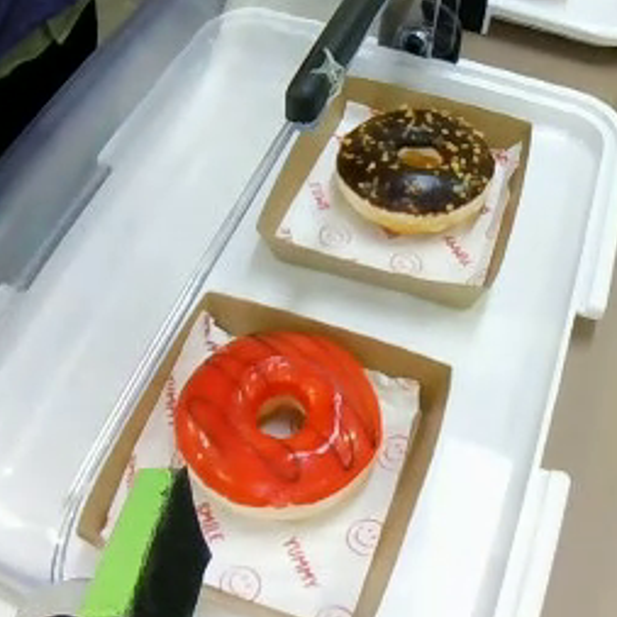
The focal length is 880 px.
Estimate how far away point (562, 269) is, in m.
0.50
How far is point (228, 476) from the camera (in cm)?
37.2
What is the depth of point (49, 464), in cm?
40.1
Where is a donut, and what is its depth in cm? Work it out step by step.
Position in the image: (262, 376)
Endpoints: (176, 425), (381, 425)
Span in pixels = 381 - 176 = 205 px
Actual span ≈ 9.3 cm
Depth = focal length · actual span / span in pixels = 880 · 9.3 / 205 = 39.9 cm
